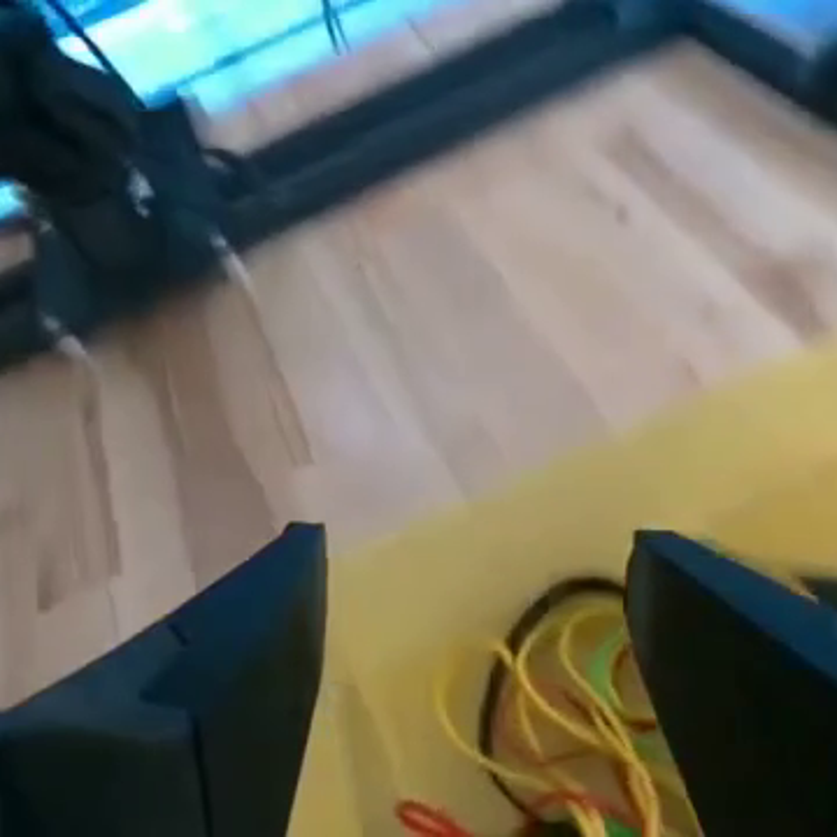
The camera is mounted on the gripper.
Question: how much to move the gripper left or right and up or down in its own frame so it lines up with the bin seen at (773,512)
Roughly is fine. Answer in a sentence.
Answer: Aligning the claw with the bin seen at (773,512) in the gripper's frame takes 118 mm to the right and 71 mm down.

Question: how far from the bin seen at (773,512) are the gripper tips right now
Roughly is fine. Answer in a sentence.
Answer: Measured at the fingertips, my distance to the bin seen at (773,512) is 201 mm.

